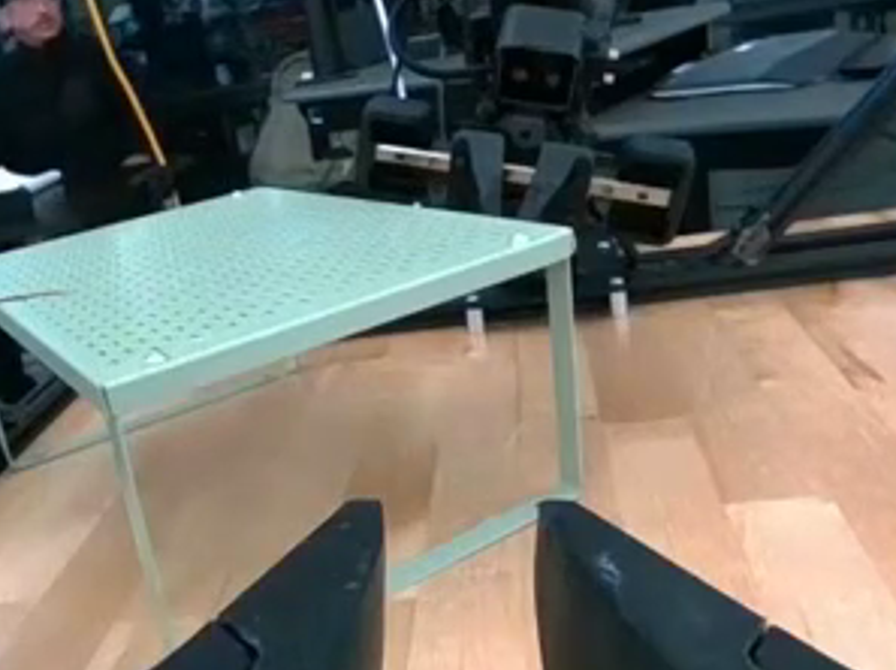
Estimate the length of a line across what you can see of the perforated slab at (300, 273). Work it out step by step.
Real size ≈ 22.7 cm
Edges: (22, 345), (507, 220)
Size in pixels = √((507 − 22)² + (345 − 220)²) = 501 px
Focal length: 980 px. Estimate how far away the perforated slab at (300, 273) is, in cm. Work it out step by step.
Depth = focal length × real size / size in pixels = 980 × 22.7 / 501 = 44.4 cm
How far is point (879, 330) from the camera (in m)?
0.61
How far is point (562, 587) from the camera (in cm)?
9.2
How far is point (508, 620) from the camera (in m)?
0.40
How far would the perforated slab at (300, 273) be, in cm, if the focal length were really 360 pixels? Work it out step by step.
Depth = focal length × real size / size in pixels = 360 × 22.7 / 501 = 16.3 cm
